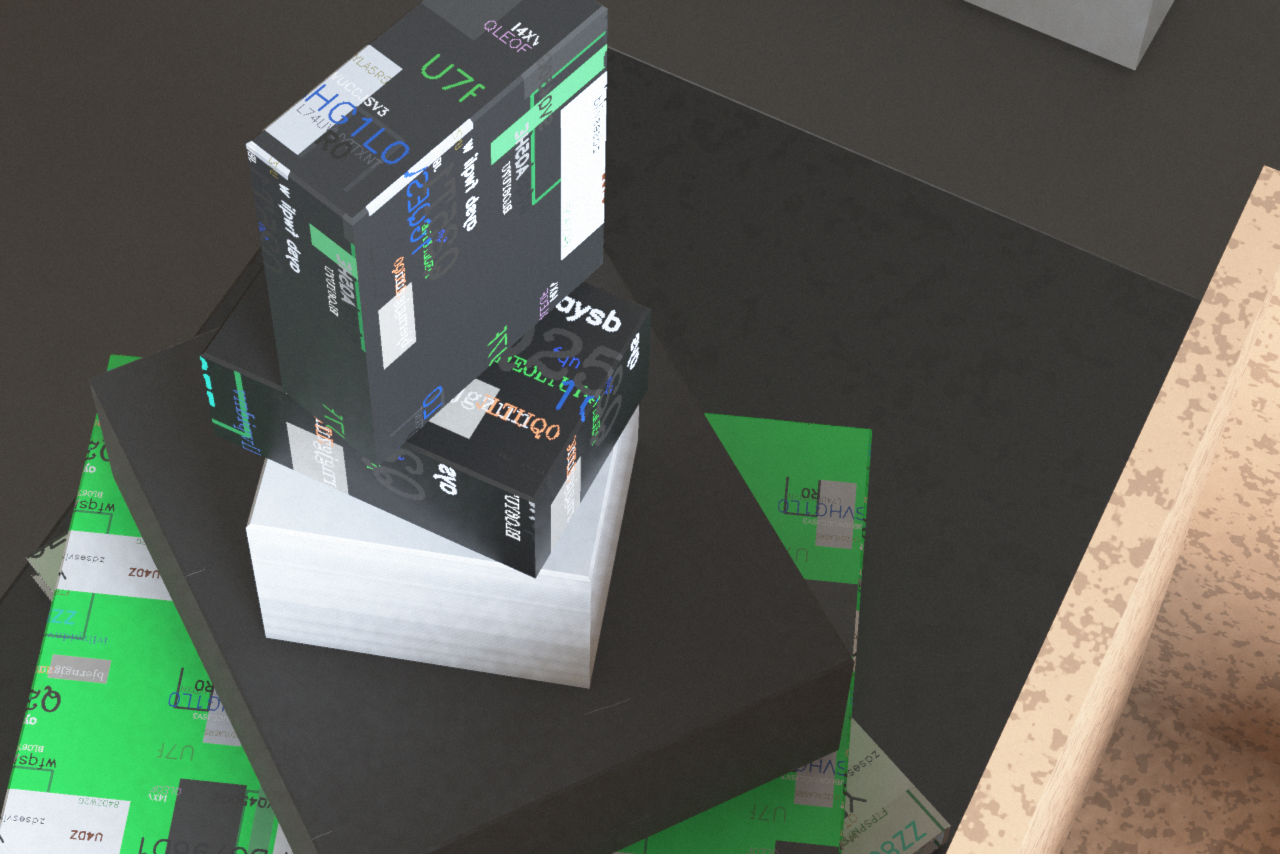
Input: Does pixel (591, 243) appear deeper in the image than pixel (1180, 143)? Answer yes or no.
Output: No.
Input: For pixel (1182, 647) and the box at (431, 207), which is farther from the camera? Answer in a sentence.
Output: The more distant is pixel (1182, 647).
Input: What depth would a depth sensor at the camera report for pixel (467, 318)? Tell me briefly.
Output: Maybe 61.1cm.
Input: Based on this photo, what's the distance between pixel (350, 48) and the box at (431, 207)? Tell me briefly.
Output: 153.1cm or so.
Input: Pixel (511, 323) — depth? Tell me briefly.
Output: Close to 63.0cm.
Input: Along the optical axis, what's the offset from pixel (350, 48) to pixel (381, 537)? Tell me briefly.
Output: Around -142.3cm, I think.
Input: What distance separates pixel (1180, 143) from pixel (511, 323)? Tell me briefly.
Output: Around 148.2cm, point to point.
